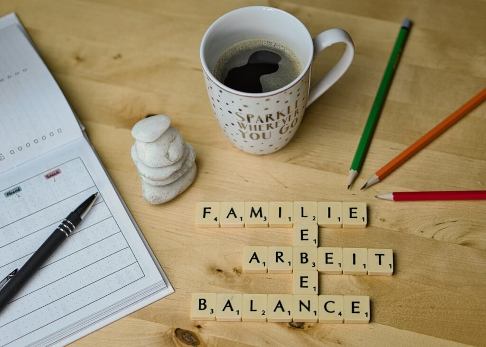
From the stack of white stones located at (162, 159) to the green pencil located at (378, 101) it is eighteen centimetres.
Width-wise, the stack of white stones located at (162, 159) comes in at four centimetres.
The green pencil located at (378, 101) sits sixty-six centimetres from the camera.
The width across the white ceramic mug located at (275, 105) works out to nine centimetres.
